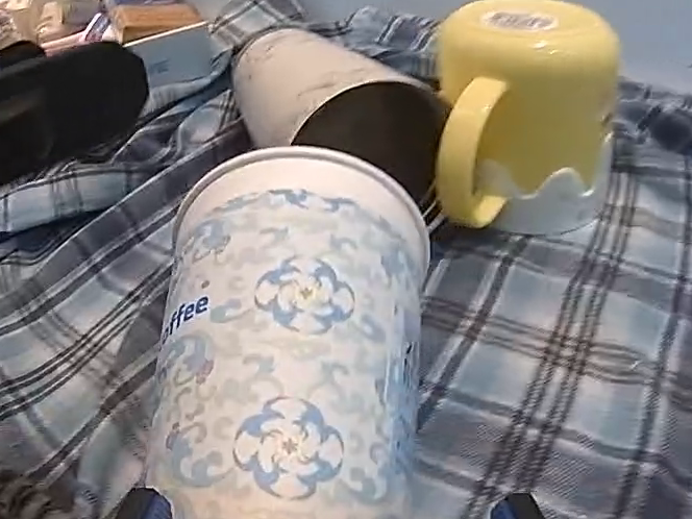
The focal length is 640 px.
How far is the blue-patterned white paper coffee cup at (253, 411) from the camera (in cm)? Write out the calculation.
Actual size ≈ 6.1 cm
Endpoints: (157, 405), (414, 423)
Size in the image = √((414 - 157)² + (423 - 405)²) = 258 px
Depth = focal length · actual size / size in the image = 640 · 6.1 / 258 = 15.1 cm
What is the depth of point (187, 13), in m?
0.387
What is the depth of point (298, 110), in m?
0.236
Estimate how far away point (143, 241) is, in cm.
31.7
